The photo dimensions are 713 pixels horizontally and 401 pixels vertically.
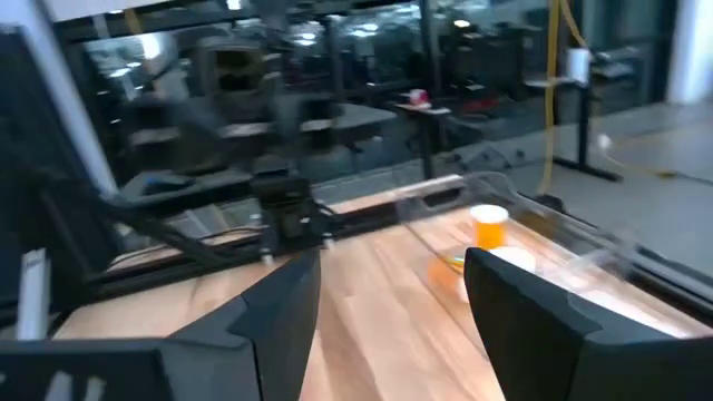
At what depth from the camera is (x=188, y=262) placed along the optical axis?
0.614 meters

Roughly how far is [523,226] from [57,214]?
70.3cm

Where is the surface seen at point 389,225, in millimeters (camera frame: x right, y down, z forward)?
(45, 46, 664)

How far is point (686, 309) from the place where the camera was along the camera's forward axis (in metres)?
0.368

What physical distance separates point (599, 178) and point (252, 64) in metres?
3.132

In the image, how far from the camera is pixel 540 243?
52.6 cm

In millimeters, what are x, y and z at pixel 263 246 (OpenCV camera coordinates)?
(-170, 78, 609)

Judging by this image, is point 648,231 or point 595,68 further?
point 595,68

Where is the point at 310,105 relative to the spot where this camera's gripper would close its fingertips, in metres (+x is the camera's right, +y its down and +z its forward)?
(-0.063, -0.111, 0.241)

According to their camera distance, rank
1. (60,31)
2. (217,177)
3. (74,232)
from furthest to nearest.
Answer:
(60,31) → (217,177) → (74,232)

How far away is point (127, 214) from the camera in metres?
0.547

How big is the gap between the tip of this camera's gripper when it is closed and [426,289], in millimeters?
383

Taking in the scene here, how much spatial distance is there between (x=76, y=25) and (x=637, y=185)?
4.559 meters

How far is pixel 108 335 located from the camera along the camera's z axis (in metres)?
0.481

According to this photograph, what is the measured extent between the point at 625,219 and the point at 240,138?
2.532 m

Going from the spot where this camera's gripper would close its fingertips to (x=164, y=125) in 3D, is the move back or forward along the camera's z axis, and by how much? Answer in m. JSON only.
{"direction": "forward", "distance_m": 0.187}

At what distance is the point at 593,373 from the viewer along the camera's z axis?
55 mm

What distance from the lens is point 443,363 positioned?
13.94 inches

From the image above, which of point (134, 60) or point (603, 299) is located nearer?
point (603, 299)

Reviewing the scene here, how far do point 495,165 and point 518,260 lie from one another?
3269 mm

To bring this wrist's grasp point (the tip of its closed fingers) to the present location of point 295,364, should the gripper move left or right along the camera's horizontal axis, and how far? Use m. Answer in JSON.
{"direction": "left", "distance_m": 0.026}

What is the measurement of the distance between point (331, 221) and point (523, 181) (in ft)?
9.004

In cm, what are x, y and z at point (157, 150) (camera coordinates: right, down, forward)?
(-17.1, -4.1, 29.7)

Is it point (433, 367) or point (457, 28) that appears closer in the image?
point (433, 367)

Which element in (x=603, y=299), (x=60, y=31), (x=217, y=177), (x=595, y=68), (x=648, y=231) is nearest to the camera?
(x=603, y=299)

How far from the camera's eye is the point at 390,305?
17.79 inches

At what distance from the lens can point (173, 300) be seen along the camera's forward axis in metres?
0.538
